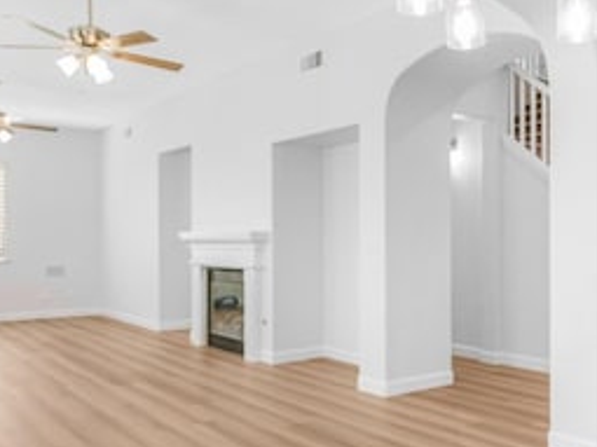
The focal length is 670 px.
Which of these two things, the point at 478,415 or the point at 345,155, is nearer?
the point at 478,415

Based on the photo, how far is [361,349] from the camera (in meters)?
5.71

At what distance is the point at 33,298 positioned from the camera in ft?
36.9

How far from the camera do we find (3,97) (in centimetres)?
934

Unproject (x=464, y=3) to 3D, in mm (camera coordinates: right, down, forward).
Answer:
(607, -794, 2340)

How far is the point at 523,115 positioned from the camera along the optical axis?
6864 mm

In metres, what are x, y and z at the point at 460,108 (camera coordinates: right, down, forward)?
(1.62, -1.14, 6.45)

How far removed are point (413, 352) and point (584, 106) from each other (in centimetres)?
274

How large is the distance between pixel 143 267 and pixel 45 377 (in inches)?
142

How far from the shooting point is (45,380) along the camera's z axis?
6429 mm

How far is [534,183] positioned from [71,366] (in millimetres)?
4924

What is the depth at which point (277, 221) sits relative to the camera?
271 inches

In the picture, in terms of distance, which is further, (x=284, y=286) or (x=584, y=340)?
(x=284, y=286)

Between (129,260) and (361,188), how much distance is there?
18.8 feet

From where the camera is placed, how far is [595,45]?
350cm

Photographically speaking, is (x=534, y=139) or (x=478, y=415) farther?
(x=534, y=139)

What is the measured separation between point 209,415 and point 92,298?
23.8 ft

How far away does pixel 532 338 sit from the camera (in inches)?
244

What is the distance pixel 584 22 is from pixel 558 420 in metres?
2.52

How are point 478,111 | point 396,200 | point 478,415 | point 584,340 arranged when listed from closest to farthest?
point 584,340
point 478,415
point 396,200
point 478,111

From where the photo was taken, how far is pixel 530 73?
22.6 ft

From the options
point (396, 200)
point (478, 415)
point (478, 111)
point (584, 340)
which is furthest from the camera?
point (478, 111)

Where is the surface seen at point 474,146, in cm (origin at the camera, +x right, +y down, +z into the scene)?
(184, -80, 673)
